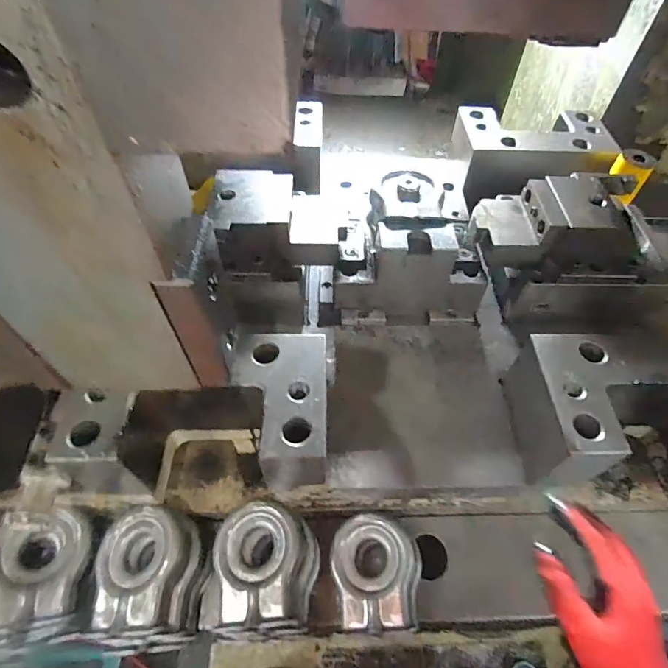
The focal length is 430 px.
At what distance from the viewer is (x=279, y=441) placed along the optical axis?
0.39 metres

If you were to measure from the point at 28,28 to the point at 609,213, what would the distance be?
581 mm

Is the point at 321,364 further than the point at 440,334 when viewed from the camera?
No

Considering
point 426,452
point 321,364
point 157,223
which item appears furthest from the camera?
point 426,452

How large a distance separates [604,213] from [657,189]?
689 millimetres

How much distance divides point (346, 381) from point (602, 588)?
31.2 centimetres

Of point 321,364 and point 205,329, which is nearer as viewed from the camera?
point 205,329

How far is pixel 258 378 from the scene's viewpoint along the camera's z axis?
1.406 feet

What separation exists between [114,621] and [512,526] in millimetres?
448

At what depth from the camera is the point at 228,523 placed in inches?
19.66

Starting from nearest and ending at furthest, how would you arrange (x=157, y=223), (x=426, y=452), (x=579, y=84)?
(x=157, y=223) → (x=426, y=452) → (x=579, y=84)

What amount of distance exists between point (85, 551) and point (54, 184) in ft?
1.59

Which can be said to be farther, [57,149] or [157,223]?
[157,223]

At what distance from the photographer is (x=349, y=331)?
585mm

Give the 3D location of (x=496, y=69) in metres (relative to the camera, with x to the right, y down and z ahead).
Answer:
(0.575, -0.938, 1.489)

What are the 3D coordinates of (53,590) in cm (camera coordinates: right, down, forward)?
(-28.9, 26.4, 46.7)

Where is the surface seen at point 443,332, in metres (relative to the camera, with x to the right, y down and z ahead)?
(0.149, -0.002, 0.586)

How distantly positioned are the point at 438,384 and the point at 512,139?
426mm

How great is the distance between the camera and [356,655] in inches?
19.75

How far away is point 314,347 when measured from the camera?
1.459 feet

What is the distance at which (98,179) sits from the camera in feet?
0.51

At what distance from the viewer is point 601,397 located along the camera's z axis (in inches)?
16.59

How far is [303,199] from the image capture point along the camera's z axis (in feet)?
1.91
